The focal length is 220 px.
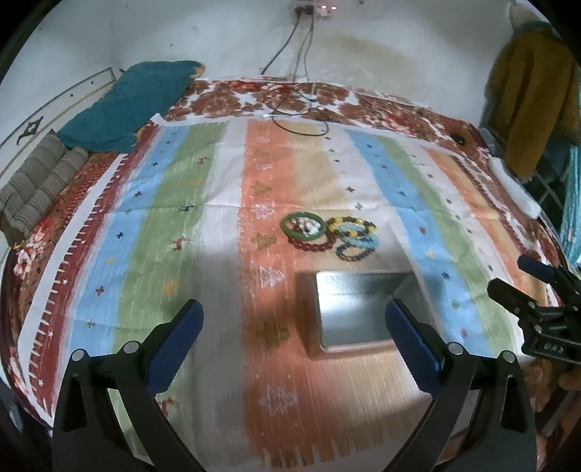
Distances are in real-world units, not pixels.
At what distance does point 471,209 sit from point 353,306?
0.546 metres

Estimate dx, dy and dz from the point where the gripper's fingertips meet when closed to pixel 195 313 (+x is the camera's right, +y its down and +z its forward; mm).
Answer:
(-49, 2, -31)

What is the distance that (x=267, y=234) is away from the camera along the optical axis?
355 millimetres

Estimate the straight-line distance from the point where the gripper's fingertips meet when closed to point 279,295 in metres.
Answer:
0.164

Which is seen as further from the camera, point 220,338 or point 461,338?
point 461,338

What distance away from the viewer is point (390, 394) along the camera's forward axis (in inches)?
8.35

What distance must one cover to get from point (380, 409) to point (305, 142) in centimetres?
60.2

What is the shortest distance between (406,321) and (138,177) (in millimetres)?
552

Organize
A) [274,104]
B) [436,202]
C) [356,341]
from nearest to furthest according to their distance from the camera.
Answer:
[356,341], [436,202], [274,104]

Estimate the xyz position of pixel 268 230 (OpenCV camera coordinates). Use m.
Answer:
(-0.042, -0.015, 0.361)

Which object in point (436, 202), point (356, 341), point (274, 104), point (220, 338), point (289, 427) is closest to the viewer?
point (289, 427)

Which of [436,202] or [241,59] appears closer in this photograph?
[436,202]

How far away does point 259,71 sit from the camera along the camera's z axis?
78.8 cm

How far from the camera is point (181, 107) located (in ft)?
2.108

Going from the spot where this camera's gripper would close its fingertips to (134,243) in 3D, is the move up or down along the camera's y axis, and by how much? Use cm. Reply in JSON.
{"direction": "up", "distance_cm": 2.8}

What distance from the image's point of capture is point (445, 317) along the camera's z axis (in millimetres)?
293

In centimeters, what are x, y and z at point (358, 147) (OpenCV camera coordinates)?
(19.1, -27.4, 60.3)

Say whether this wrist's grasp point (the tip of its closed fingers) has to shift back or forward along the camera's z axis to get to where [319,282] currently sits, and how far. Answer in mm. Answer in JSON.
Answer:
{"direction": "forward", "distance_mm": 133}

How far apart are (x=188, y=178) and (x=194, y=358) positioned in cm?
35.4

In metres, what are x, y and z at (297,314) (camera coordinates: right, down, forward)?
(0.004, 0.096, 0.276)

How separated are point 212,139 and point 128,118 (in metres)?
0.330

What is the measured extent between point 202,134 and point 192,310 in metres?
0.596

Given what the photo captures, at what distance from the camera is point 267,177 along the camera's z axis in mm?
449

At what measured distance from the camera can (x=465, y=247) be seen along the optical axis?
1.348 ft

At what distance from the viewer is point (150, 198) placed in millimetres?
373

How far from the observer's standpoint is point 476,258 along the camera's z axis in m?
0.391

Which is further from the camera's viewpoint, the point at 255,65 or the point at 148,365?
the point at 255,65
